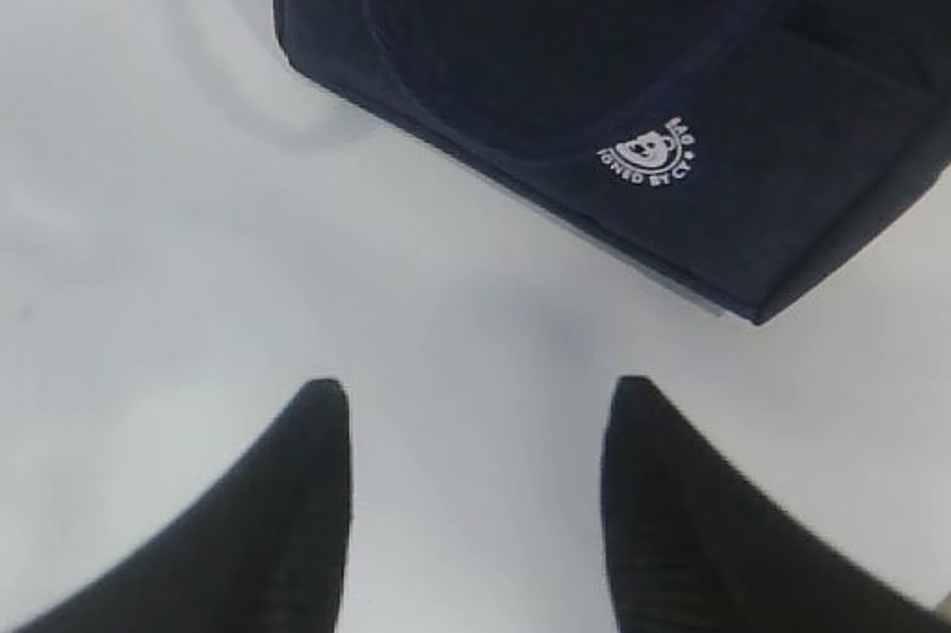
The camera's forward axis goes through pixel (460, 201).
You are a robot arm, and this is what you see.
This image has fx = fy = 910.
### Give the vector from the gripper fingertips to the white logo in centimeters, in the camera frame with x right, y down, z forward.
(6.0, -4.9, 17.1)

